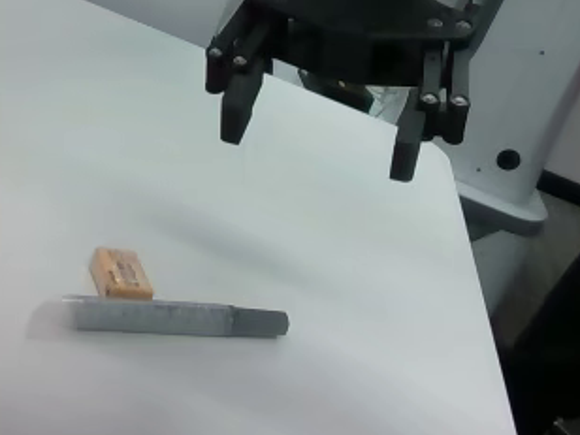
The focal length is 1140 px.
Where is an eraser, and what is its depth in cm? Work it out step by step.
Position in the image: (121, 272)
Edge pixels: (90, 271), (145, 275)
Size in the image = sqrt((145 - 90)**2 + (275 - 271)**2) = 55 px
True size ~ 2.6 cm
Distance from the camera = focal length * true size / size in the image = 1140 * 2.6 / 55 = 53.9 cm
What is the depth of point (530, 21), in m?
2.031
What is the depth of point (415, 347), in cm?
59.6
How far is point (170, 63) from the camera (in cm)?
82.7
